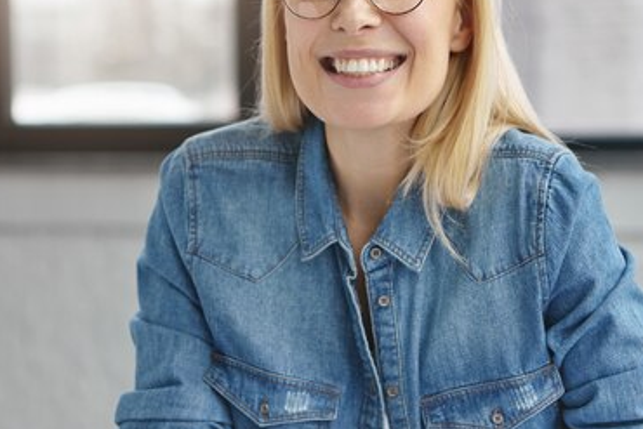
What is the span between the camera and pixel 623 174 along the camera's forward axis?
11.3 feet

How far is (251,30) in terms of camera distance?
12.2 ft

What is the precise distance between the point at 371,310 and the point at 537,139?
257 millimetres

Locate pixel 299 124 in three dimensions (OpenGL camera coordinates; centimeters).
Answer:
(-2, 10, -167)

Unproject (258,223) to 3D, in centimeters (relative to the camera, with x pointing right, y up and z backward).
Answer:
(-7, -1, -162)

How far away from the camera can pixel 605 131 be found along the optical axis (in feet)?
11.6

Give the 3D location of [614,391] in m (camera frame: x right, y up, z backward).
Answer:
(0.29, -0.18, -1.46)

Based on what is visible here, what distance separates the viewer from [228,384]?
5.21 ft

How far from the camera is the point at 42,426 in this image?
3809mm

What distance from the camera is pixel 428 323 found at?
1.55 m

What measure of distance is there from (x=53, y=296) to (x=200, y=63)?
0.72 meters

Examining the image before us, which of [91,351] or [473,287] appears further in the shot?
[91,351]

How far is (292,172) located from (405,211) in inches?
6.2

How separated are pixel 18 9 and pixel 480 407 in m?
2.66

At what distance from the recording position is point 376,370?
156cm

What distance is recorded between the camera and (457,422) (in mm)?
1547

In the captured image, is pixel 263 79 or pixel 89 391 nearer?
pixel 263 79

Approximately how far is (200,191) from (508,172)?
0.35 meters

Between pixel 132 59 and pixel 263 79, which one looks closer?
pixel 263 79

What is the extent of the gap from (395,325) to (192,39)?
7.80ft

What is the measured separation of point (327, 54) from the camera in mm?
1538
